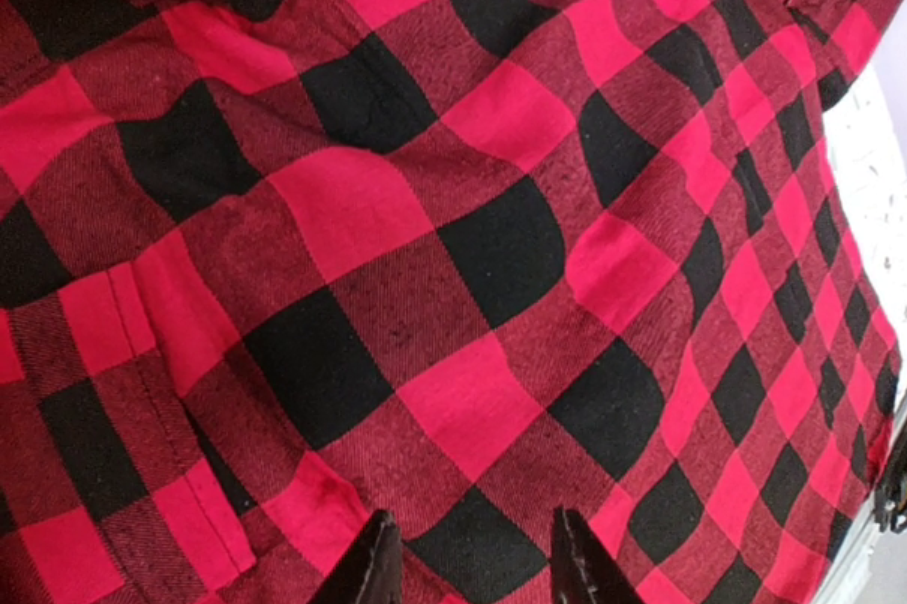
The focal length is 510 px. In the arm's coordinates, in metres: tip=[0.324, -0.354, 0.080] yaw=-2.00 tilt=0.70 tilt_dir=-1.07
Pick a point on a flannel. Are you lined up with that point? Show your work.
Flannel: at (435, 222)
Where the gripper would land, going straight down: (388, 458)
Error right in the picture ≈ 0.014 m
Error up in the picture ≈ 0.073 m
Picture right, in the arm's axes = (cos(yaw), sin(yaw)) = (cos(-2.00), sin(-2.00)) = (-0.416, -0.909)
Picture up, in the arm's axes = (-sin(yaw), cos(yaw)) = (0.909, -0.416)
Move = error right × picture right + error up × picture up = 0.014 × (-0.416, -0.909) + 0.073 × (0.909, -0.416) = (0.061, -0.043) m
Target = tip + move = (0.324, -0.354) + (0.061, -0.043) = (0.385, -0.397) m
Length of the move = √(0.061² + (-0.043)²) = 0.075 m
Lined up (within 0.02 m)? 0.075 ≥ 0.02, so no
